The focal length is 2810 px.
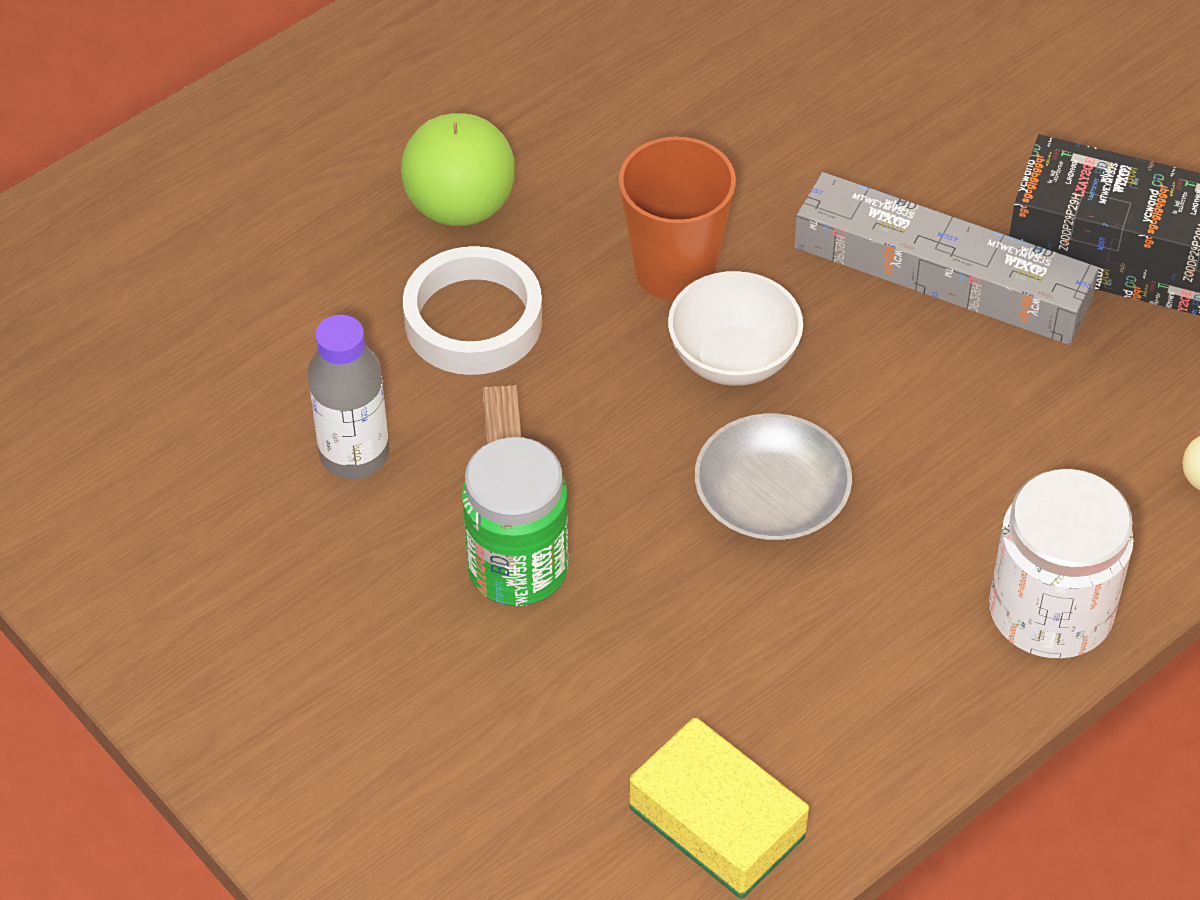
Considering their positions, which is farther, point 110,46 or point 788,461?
point 110,46

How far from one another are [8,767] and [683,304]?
1.175 m

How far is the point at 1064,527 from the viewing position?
1.706m

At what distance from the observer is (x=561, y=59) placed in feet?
6.875

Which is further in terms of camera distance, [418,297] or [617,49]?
[617,49]

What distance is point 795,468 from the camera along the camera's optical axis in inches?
73.21

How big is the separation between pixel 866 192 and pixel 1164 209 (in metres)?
0.205

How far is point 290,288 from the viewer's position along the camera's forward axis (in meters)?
1.961

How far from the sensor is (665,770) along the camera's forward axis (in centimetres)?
168.2

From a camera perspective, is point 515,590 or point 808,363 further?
point 808,363

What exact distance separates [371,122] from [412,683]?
1.600 ft

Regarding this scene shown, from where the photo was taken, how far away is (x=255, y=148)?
6.700ft

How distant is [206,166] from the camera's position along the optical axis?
2.032 m

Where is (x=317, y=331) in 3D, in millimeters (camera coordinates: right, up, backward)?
(-179, 75, -1778)

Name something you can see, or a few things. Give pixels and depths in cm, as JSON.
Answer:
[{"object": "sponge", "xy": [718, 807], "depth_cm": 166.7}]

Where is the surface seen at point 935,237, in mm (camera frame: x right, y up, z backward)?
(232, 147, -1939)

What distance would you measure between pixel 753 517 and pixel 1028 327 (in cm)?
25.2

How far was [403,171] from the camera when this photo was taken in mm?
1966
